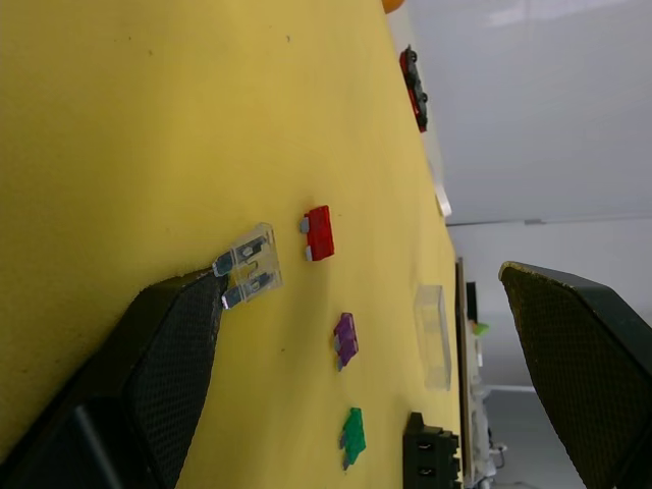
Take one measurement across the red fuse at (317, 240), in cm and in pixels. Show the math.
True span ≈ 1.8 cm
Edges: (313, 209), (320, 259)
Span in the image = √((320 − 313)² + (259 − 209)²) = 50 px
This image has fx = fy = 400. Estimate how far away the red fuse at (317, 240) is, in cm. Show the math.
Depth = focal length × true span ÷ span in the image = 400 × 1.8 ÷ 50 = 14.4 cm
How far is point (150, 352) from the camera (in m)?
0.062
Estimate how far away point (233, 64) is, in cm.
11.4
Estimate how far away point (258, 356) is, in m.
0.110
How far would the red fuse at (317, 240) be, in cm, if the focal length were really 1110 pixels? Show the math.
Depth = focal length × true span ÷ span in the image = 1110 × 1.8 ÷ 50 = 40.0 cm
